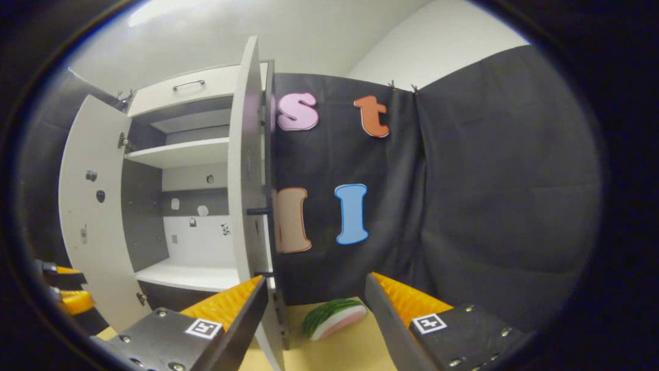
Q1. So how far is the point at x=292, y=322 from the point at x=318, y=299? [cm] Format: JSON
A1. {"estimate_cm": 19.5}

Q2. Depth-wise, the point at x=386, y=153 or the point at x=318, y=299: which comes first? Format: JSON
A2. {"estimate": "point at x=318, y=299"}

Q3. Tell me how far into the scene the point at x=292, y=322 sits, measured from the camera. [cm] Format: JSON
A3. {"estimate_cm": 66.7}

